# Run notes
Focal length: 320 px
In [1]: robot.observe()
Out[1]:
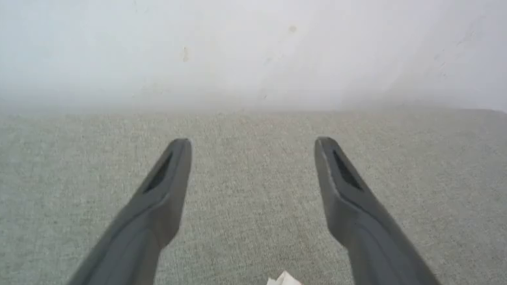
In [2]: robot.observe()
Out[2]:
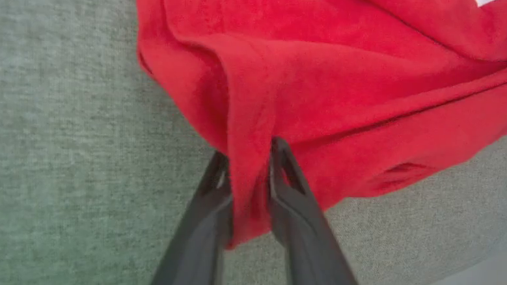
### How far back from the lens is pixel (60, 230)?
10.0 centimeters.

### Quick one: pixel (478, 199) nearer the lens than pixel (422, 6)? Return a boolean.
False

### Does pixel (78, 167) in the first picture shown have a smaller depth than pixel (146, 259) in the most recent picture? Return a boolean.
False

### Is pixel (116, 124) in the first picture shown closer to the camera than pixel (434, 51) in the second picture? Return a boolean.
False

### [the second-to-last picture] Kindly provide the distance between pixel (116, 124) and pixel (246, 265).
15.4 centimeters.

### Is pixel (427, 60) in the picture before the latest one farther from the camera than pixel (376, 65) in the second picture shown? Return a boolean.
True

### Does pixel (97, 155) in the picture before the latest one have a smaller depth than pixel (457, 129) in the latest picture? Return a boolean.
False

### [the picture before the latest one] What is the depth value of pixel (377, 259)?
6.9 centimeters.

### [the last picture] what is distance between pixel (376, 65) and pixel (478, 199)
15.5 centimeters.

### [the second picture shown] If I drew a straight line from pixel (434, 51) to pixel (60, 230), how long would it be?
17.9 centimeters.

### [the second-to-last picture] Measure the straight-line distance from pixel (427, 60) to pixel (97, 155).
47.9 centimeters.

